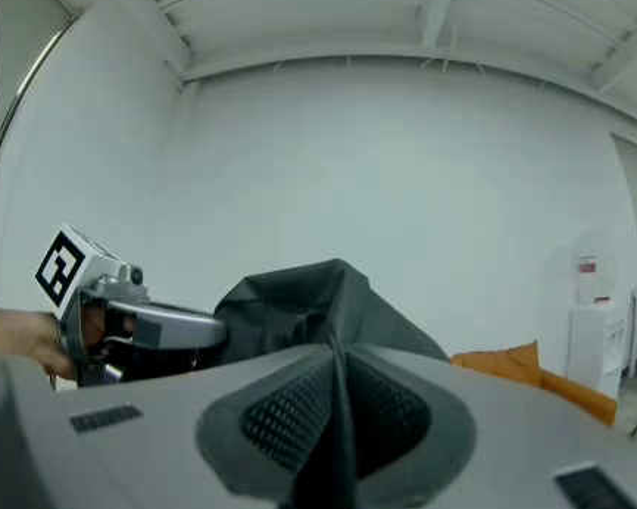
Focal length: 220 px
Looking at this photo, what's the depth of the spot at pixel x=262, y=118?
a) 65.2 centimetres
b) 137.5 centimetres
b) 137.5 centimetres
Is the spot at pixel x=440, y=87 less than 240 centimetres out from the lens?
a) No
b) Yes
b) Yes
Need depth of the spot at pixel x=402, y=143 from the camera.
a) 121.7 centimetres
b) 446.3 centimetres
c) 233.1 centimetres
a) 121.7 centimetres
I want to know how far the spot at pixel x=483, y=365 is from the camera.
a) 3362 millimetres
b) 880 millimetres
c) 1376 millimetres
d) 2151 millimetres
b) 880 millimetres
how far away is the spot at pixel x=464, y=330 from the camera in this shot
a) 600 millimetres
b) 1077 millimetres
b) 1077 millimetres
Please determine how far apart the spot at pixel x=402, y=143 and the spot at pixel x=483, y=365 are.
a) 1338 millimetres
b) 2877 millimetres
a) 1338 millimetres
